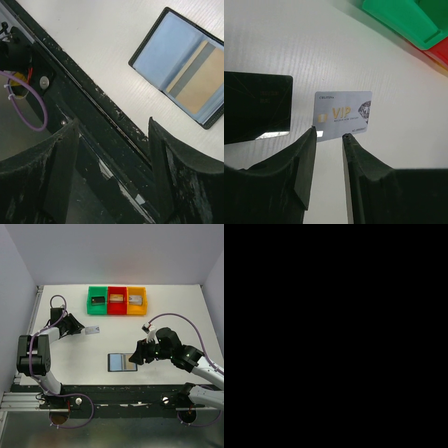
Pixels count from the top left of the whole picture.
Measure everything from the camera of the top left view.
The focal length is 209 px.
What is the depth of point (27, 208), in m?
0.07
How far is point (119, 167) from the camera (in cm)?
35.9
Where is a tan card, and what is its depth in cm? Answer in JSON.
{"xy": [207, 84], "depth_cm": 27.1}
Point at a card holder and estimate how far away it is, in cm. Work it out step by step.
Position in the image: (162, 56)
Edge pixels: (177, 105), (219, 39)
Apparent span = √((219 - 177)² + (105 - 39)²) = 78 px
Real span ≈ 10.3 cm
Depth = focal length · real span / apparent span = 209 · 10.3 / 78 = 27.6 cm
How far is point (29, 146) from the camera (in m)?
0.49
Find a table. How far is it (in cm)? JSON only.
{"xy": [110, 12], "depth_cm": 36.2}
